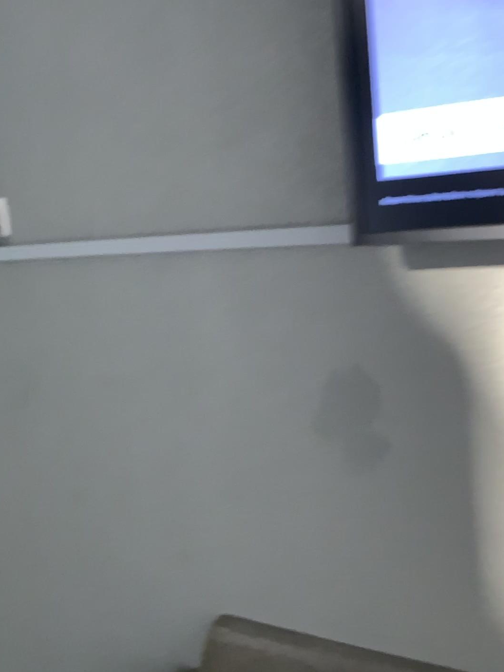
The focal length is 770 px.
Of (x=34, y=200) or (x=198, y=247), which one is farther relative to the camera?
(x=34, y=200)

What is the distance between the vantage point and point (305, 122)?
1325 millimetres

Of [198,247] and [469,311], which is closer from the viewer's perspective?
[469,311]

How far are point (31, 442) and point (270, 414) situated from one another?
71 cm

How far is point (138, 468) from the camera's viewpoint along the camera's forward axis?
1.73m

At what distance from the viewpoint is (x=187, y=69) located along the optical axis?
56.1 inches

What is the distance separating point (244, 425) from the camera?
1.54 metres

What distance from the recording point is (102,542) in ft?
6.07

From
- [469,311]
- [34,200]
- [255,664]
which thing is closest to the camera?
[469,311]

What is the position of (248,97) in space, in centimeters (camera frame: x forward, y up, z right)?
(138, 43, -1)

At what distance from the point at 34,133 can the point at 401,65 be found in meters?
0.88

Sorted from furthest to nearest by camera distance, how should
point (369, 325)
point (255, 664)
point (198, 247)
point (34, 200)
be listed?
1. point (34, 200)
2. point (255, 664)
3. point (198, 247)
4. point (369, 325)

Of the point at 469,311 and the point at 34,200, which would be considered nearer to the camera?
the point at 469,311

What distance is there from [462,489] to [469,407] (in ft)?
0.49

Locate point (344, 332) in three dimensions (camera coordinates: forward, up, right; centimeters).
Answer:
(138, 1, 17)

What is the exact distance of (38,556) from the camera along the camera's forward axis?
6.52 feet

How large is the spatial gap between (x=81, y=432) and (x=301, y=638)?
67 centimetres

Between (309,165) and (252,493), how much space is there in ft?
2.19

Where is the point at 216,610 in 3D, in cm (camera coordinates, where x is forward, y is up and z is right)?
(170, -60, -8)

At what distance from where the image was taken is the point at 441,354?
1.29m

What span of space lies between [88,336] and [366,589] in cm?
79

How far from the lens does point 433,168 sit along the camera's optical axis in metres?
1.14

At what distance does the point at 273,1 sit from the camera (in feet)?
4.29
